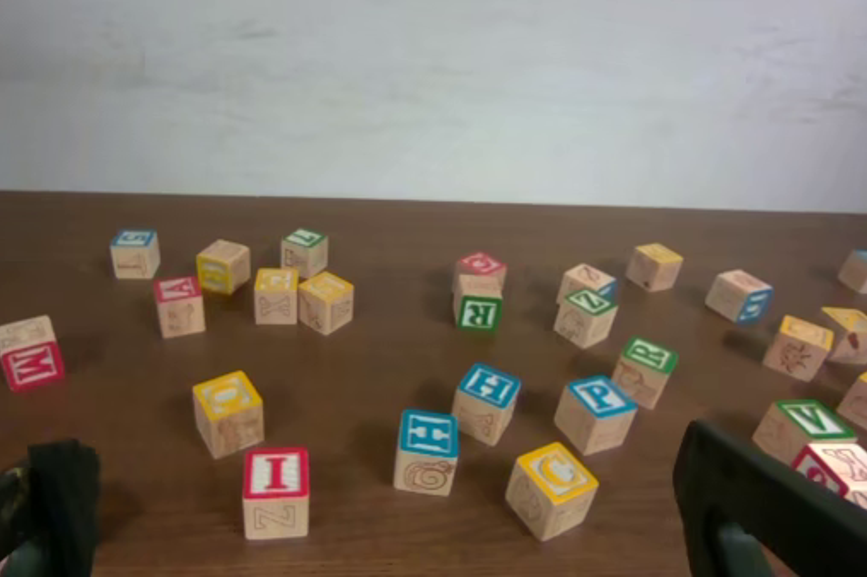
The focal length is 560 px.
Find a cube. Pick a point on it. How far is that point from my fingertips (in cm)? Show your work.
Where the fingertips would meet: pixel (363, 466), depth ≈ 9.5 cm
Cube: pixel (552, 482), depth ≈ 27.1 cm
Forward = object depth - fingertip depth = 27.1 - 9.5 = 17.6 cm
Right of the fingertips ≈ 9.1 cm
Down from the fingertips ≈ 7.0 cm
Total distance = √(forward² + right² + down²) = √(17.6² + 9.1² + 7.0²) = 21.0 cm
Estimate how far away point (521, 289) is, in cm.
48.8
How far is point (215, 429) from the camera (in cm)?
29.6
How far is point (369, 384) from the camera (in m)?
0.37
